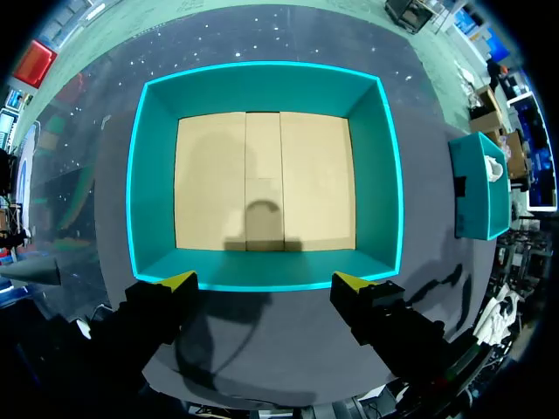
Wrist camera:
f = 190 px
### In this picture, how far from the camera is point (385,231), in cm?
23.9 cm

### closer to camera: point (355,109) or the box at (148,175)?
The box at (148,175)

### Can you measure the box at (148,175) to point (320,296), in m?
0.388 m

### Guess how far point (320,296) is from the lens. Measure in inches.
13.5 in

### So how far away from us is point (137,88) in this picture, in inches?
12.5 in

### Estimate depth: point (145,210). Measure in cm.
23.1 cm

